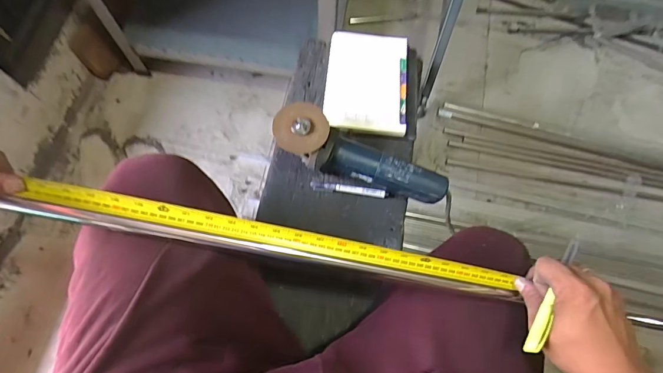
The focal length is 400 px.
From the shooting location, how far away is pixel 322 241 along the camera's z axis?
1.498 ft

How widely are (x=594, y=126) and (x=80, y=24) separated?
1.50 meters

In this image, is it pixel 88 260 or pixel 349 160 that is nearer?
pixel 88 260

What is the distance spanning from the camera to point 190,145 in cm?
113.9

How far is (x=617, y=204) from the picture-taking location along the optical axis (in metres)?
1.10

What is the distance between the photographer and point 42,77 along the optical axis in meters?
1.03

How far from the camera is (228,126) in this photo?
3.814 ft

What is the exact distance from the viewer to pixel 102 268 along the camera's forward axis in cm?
42.0

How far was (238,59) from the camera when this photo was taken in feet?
3.48

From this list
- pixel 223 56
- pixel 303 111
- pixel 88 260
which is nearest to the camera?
pixel 88 260

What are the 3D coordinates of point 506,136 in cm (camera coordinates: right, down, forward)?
(51.7, -14.7, 117.1)

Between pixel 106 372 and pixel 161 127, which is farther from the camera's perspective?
pixel 161 127

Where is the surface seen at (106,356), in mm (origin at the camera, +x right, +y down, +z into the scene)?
(-212, 160, 372)

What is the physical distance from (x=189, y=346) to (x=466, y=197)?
90.6cm

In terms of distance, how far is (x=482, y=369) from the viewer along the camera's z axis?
0.43 meters

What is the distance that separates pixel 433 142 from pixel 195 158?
0.69m

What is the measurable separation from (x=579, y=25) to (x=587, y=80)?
21.0 cm

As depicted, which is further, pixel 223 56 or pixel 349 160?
pixel 223 56

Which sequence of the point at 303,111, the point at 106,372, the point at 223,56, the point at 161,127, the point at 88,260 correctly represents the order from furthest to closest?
the point at 161,127
the point at 223,56
the point at 303,111
the point at 88,260
the point at 106,372

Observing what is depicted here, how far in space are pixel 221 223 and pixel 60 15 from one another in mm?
1015

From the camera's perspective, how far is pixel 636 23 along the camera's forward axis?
48.77 inches

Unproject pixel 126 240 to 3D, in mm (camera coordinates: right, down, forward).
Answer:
(-225, 60, 435)

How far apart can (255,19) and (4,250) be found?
2.913ft
